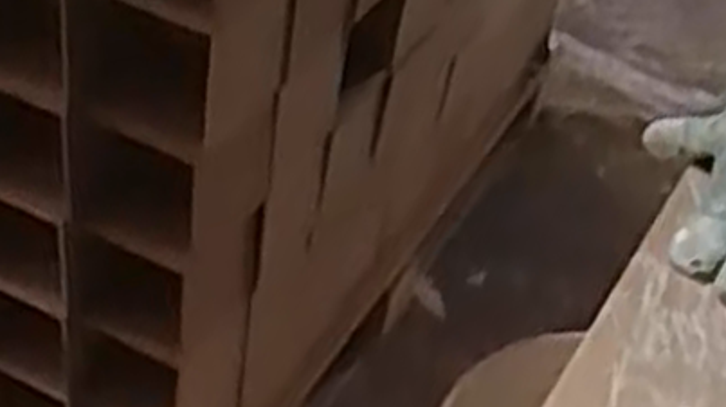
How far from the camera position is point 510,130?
1781 mm

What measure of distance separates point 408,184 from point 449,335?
0.27 metres

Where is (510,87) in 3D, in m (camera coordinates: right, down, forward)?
(0.184, -0.145, 1.704)

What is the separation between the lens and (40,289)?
110.5cm

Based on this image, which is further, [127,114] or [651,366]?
[127,114]

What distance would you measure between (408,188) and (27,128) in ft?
1.81

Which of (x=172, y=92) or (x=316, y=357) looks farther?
(x=316, y=357)

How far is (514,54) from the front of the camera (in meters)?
1.66

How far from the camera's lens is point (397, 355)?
1.61 m

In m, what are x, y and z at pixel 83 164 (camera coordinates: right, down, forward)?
(-0.209, -0.029, 1.000)

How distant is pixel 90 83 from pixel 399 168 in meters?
0.54

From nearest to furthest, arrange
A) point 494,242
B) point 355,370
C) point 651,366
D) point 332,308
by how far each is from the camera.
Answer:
point 651,366 → point 332,308 → point 355,370 → point 494,242

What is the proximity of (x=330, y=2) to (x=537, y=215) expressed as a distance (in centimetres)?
87.1

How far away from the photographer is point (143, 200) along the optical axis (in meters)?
0.99

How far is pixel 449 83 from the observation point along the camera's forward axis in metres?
1.46

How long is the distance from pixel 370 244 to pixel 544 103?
573mm

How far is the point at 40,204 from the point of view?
104.2 cm

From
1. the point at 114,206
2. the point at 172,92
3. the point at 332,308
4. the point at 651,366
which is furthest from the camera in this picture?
the point at 332,308

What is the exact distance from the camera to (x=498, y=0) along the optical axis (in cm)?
149.6

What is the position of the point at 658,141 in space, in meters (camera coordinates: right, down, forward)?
(0.170, -0.036, 0.795)

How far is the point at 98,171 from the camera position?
3.273 ft

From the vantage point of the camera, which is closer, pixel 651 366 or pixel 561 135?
pixel 651 366

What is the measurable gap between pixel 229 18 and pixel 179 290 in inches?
10.36
